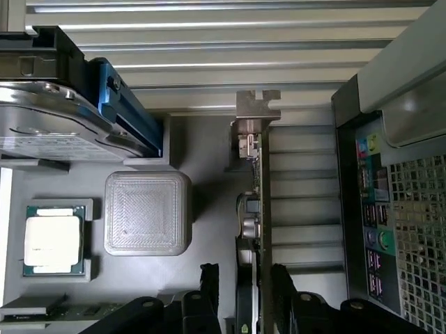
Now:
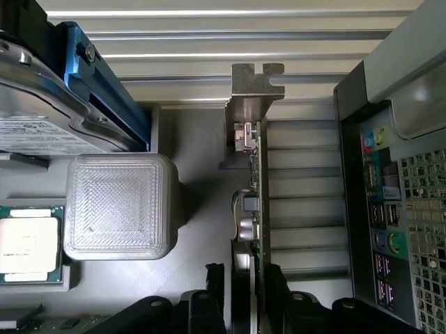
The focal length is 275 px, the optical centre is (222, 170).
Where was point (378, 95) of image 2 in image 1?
[370, 106]
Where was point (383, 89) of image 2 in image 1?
[375, 101]
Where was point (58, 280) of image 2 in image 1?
[81, 272]
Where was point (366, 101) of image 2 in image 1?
[359, 111]
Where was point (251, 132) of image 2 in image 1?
[254, 143]
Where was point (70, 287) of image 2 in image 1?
[91, 279]
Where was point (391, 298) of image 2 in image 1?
[380, 290]
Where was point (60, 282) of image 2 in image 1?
[83, 274]
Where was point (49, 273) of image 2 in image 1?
[72, 266]
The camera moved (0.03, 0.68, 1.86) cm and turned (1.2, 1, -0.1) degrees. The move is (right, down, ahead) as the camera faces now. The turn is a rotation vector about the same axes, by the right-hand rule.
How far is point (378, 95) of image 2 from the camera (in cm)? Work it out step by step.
Same point in image 1: (370, 106)
Lens distortion: small
Corrected for the turn = (370, 106) rotated by (-1.2, -1, 0.1) degrees = (363, 113)
Disparity in y = 113 - 95 = 18 px
Pixels from centre = 113 - 170 = -57 px
Depth = (focal length · move down - pixels from centre · move ahead) / disparity = (275 · 0.68 - (-57) · 1.86) / 18 = (187 - (-106.02)) / 18 = 293.02 / 18 = 16.3 cm
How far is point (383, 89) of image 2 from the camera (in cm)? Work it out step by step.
Same point in image 1: (375, 101)
Lens distortion: small
Corrected for the turn = (375, 101) rotated by (-1.2, -1, 0.1) degrees = (368, 108)
Disparity in y = 108 - 89 = 19 px
Pixels from centre = 108 - 170 = -62 px
Depth = (focal length · move down - pixels from centre · move ahead) / disparity = (275 · 0.68 - (-62) · 1.86) / 19 = (187 - (-115.32)) / 19 = 302.32 / 19 = 15.9 cm
